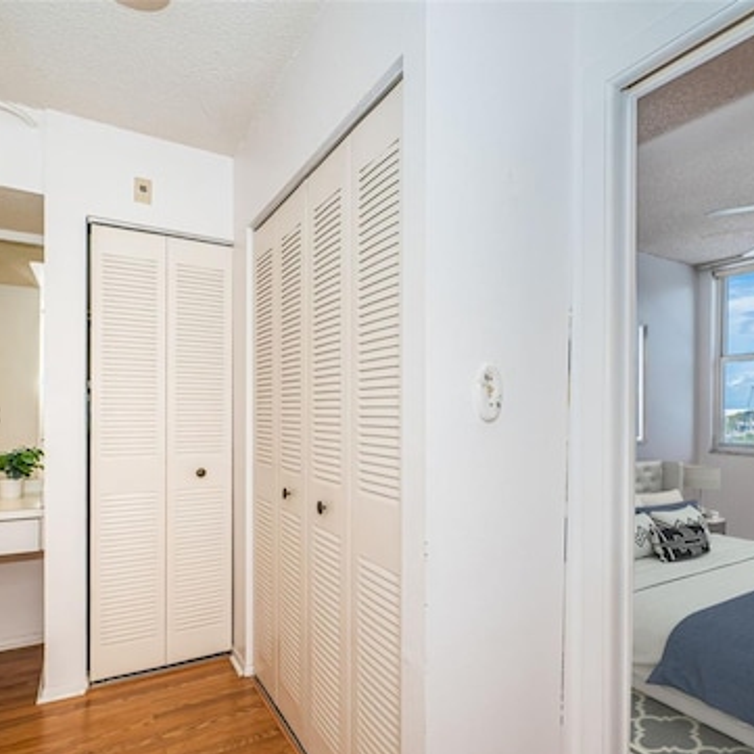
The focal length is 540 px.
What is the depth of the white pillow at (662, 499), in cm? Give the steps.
Edge pixels: (634, 501), (683, 496)
Actual span ~ 32.6 cm
Span in the image = sqrt((683 - 634)**2 + (501 - 496)**2) = 49 px
Depth = focal length * actual span / span in the image = 540 * 32.6 / 49 = 359.3 cm
